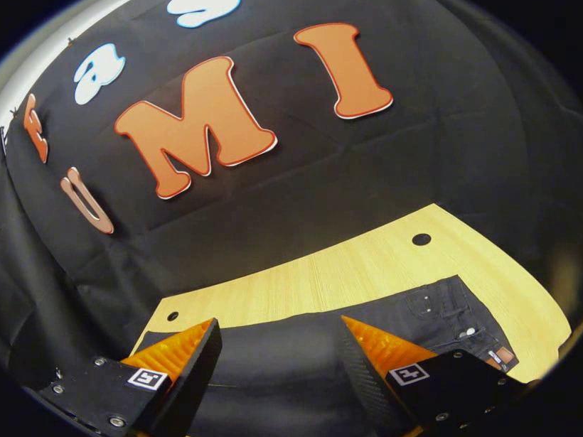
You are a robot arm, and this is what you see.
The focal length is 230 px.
Between pixel x=424, y=310 and pixel x=264, y=130, the one closer to the camera is pixel x=424, y=310.
Between pixel x=261, y=232 and pixel x=252, y=157, the one closer to the camera is pixel x=252, y=157.
Pixel x=253, y=200 lies at roughly 628 mm from the camera.
Measured from the camera, pixel x=446, y=160 is 595 mm away.
